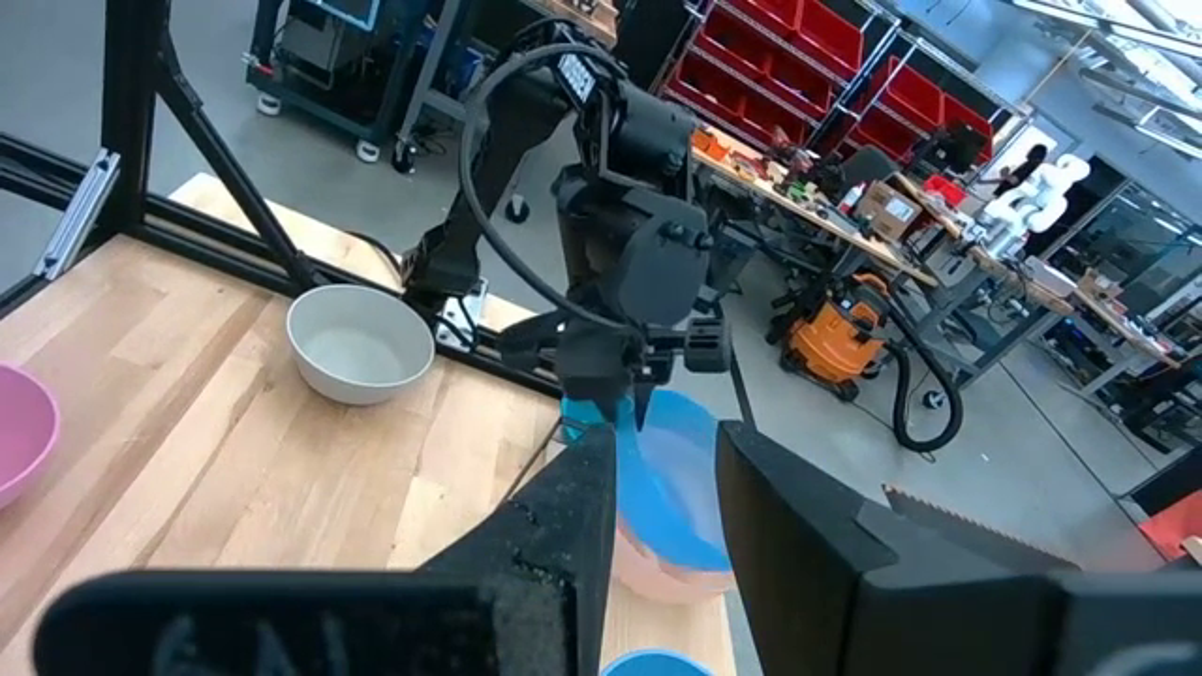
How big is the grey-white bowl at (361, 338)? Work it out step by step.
True span ≈ 16.3 cm
Edges: (292, 345), (432, 345)
Span in pixels = 432 − 292 = 140 px
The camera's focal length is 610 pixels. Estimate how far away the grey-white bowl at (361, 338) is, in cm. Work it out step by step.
Distance = focal length × true span / span in pixels = 610 × 16.3 / 140 = 71.0 cm
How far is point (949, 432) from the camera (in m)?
3.243
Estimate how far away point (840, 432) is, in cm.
309.0
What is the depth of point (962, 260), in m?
3.387
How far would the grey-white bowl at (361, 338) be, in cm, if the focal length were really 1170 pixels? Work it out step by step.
Distance = focal length × true span / span in pixels = 1170 × 16.3 / 140 = 136.2 cm
